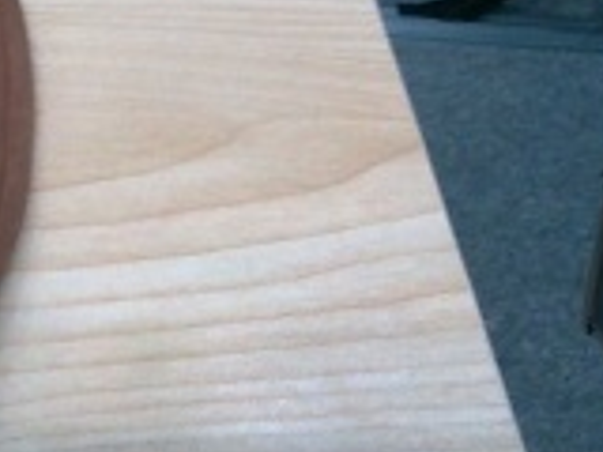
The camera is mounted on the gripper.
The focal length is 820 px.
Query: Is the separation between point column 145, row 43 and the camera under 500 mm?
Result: Yes
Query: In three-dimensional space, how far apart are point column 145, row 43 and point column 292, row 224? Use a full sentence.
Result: The 3D distance between point column 145, row 43 and point column 292, row 224 comes to 69 mm.
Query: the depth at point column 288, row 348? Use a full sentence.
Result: Looking through the camera, point column 288, row 348 is about 148 mm away.
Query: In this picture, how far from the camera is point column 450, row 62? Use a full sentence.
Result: Measured from the camera, point column 450, row 62 is 1261 mm away.
